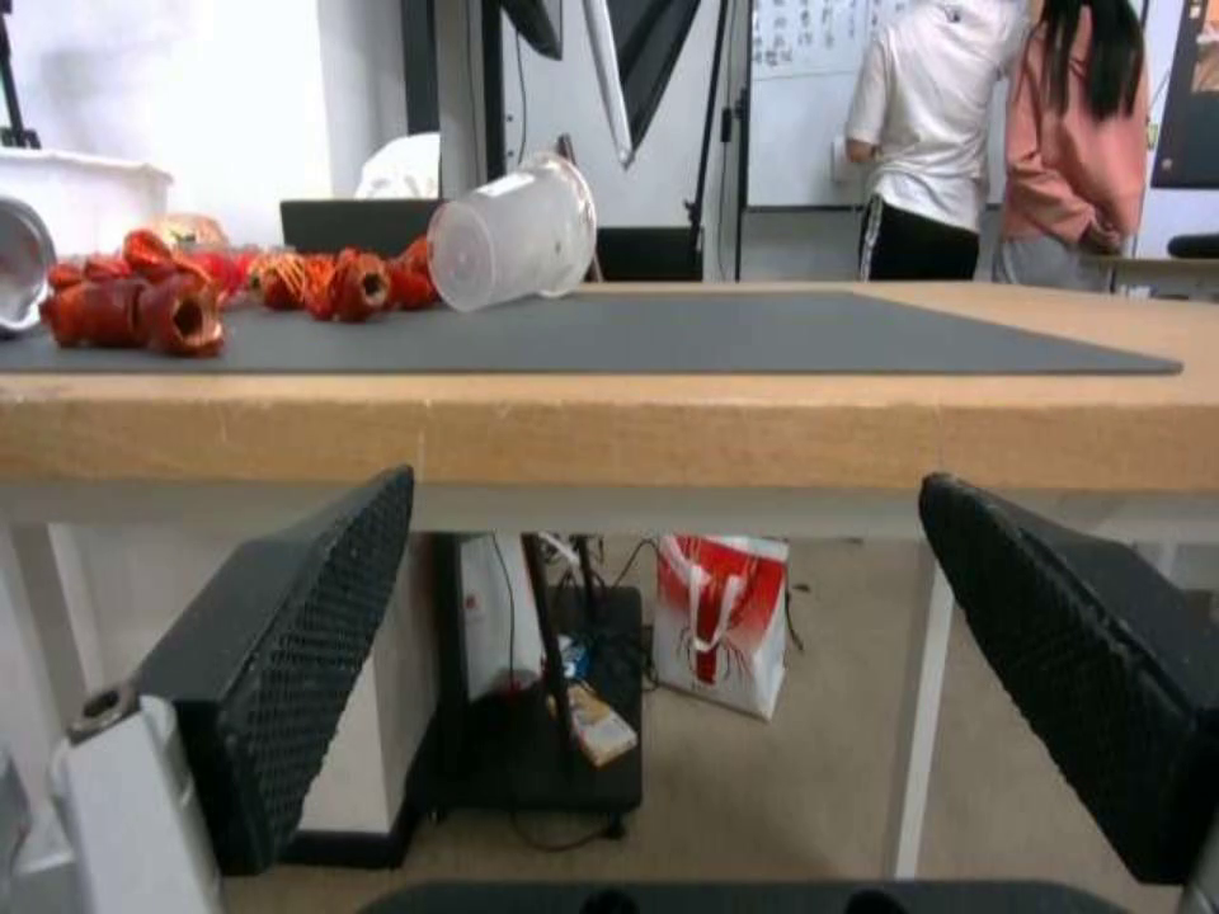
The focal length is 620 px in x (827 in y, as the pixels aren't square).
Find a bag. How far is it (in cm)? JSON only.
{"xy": [721, 585], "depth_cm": 131.8}
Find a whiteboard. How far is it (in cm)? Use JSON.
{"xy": [810, 42], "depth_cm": 229.5}
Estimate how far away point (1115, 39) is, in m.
1.637
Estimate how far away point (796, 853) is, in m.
1.054
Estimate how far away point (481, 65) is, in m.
1.317
